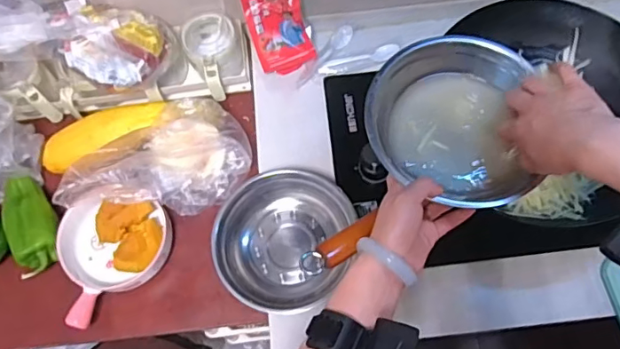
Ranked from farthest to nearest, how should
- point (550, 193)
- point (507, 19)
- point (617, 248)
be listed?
point (507, 19) → point (550, 193) → point (617, 248)

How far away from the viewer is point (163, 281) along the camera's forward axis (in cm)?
75.1

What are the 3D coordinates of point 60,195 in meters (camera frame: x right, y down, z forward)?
(-0.313, 0.028, 0.680)

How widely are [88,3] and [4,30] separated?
115 mm

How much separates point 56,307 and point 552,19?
2.613 feet

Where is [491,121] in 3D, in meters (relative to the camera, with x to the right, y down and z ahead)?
(0.204, -0.059, 0.582)

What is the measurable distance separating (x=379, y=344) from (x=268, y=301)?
1.074 feet

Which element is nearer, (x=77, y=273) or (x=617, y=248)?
(x=617, y=248)

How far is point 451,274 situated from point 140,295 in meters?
0.434

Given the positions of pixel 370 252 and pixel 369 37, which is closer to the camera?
pixel 370 252

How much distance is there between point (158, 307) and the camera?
0.738m

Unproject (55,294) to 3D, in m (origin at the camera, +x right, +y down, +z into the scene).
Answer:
(-0.360, 0.171, 0.758)

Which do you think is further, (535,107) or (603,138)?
(535,107)

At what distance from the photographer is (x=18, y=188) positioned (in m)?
0.786

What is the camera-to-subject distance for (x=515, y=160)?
0.549 metres

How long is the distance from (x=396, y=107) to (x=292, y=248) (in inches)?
10.83

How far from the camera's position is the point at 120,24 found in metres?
0.752

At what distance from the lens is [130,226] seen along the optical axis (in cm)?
74.9

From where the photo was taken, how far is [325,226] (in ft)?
2.489

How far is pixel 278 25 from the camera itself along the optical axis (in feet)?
2.655

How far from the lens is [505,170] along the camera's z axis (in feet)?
1.820

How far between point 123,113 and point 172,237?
0.636ft

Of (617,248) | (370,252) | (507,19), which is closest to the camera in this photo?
(617,248)
